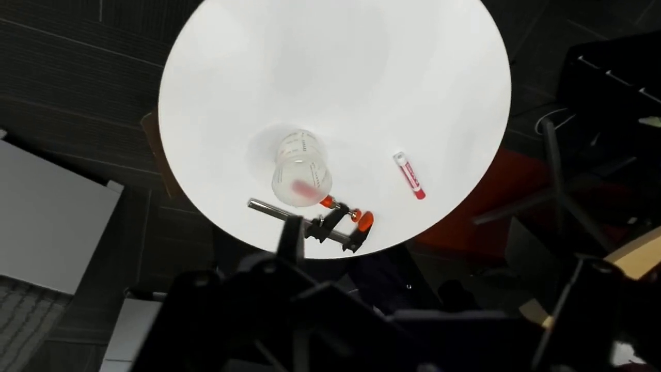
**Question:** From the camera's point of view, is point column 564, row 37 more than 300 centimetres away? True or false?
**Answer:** false

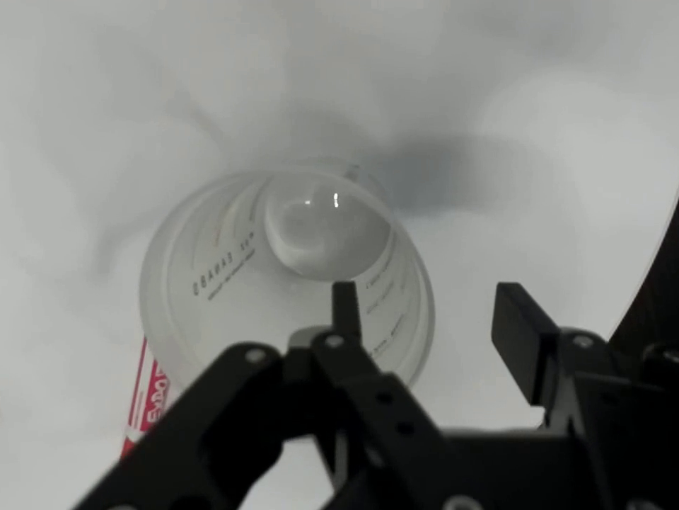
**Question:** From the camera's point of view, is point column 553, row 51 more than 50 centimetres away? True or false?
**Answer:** false

